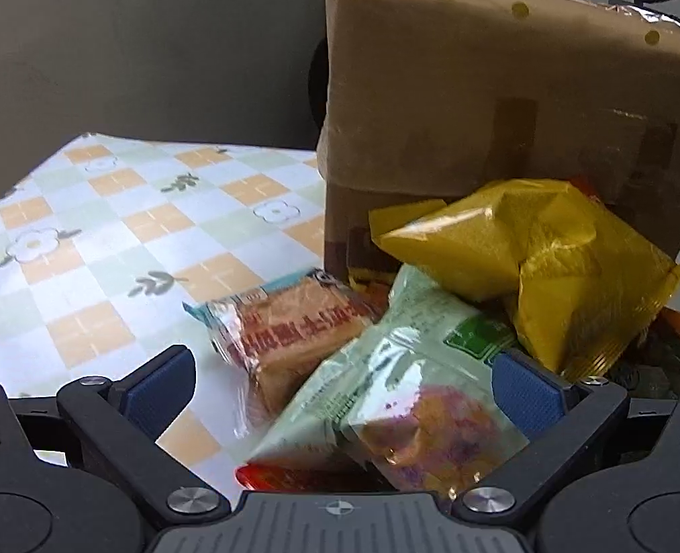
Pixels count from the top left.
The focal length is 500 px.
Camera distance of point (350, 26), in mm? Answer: 267mm.
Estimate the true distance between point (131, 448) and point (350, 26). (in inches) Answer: 10.3in.
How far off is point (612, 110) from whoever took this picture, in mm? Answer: 275mm.
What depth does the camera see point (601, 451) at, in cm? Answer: 7.8cm.
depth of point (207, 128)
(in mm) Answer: 1286mm.
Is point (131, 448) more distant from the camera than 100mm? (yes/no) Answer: No.
